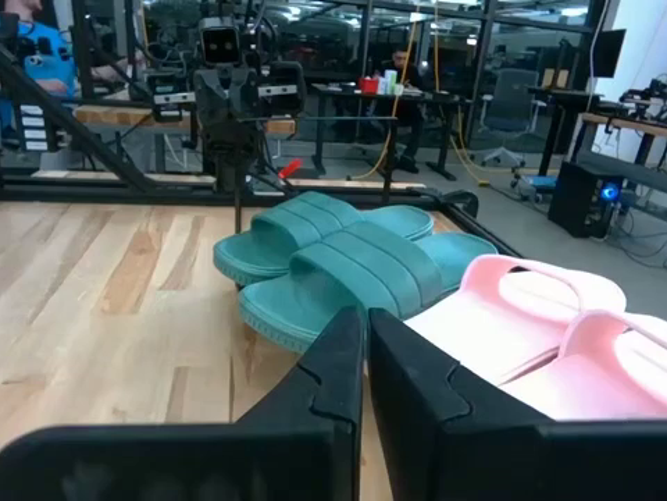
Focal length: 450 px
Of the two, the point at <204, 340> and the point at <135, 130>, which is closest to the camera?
the point at <204, 340>
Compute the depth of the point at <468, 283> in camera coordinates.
about 0.40 m
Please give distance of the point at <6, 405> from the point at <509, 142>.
about 5.11 m
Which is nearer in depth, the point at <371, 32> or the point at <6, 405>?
the point at <6, 405>
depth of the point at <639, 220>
about 3.26 m
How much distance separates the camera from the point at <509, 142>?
about 4.80 m
